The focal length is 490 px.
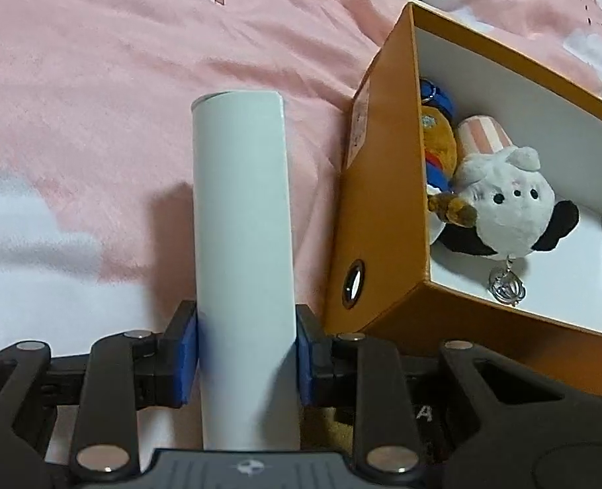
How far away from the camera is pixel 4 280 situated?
126mm

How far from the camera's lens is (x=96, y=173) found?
0.551 ft

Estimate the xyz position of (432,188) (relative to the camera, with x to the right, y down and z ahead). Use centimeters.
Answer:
(8.4, -3.4, 30.3)

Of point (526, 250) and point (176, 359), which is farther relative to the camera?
point (526, 250)

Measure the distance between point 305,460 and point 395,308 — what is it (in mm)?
149

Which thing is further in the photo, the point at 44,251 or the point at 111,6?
the point at 111,6

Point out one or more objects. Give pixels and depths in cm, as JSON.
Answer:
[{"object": "orange storage box", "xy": [387, 231], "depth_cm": 23.9}, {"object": "flat white box", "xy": [243, 231], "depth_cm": 12.7}]

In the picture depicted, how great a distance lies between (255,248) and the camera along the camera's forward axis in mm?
127

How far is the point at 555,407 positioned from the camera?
0.071 metres

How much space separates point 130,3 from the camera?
0.954ft

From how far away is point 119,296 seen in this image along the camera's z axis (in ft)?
0.512

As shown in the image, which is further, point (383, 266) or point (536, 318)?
point (383, 266)

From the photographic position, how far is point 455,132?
363 millimetres

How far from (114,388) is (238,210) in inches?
2.43

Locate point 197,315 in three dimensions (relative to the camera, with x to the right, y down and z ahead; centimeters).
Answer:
(-2.8, 2.0, 13.1)

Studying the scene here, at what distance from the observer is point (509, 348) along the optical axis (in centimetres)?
22.6

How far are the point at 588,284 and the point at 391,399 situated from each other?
40.3 cm

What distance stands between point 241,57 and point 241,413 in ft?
0.841
